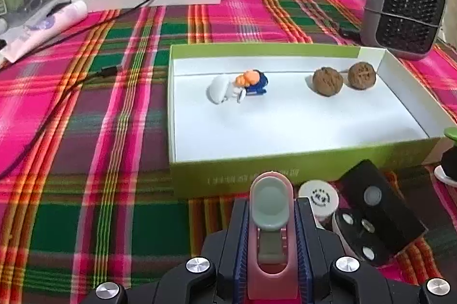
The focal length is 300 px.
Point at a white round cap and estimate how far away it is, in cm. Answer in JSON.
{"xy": [319, 197], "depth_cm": 18.1}
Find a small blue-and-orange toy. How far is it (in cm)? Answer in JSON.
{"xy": [254, 84], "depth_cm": 27.0}
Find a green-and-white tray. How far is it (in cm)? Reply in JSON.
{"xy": [222, 175], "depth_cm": 17.7}
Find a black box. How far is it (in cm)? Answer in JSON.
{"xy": [382, 207], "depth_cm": 17.9}
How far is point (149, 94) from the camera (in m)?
0.257
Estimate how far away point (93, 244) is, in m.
0.150
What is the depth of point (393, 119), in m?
0.281
